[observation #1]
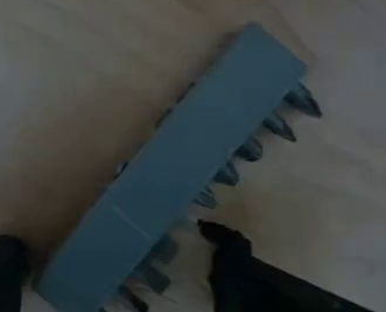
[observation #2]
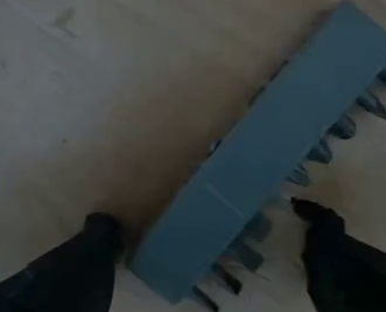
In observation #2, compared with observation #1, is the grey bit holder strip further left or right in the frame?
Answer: Right
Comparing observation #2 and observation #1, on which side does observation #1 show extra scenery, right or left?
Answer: Right
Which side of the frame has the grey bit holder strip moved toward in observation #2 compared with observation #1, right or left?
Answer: Right
